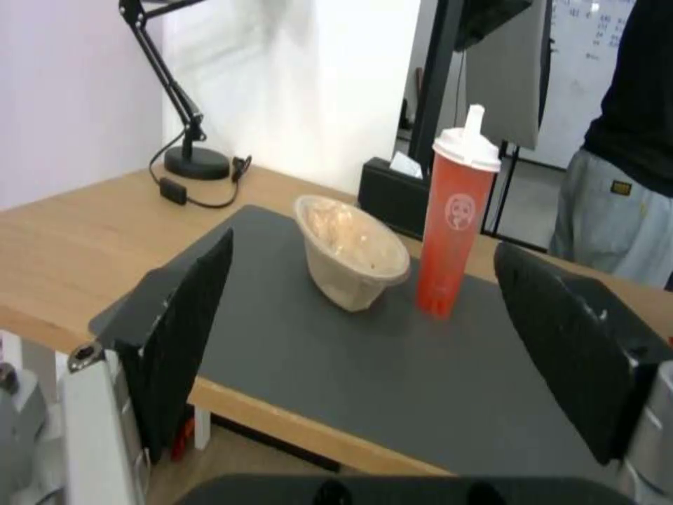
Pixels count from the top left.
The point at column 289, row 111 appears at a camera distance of 0.92 m.
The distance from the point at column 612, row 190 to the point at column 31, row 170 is 1.71 m.
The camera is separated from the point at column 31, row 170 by 0.85 m.
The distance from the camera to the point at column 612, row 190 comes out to 1.10 m.
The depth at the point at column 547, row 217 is 2.78 m.
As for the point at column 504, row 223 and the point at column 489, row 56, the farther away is the point at column 504, row 223.
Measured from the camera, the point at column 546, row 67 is 1.76 m away.
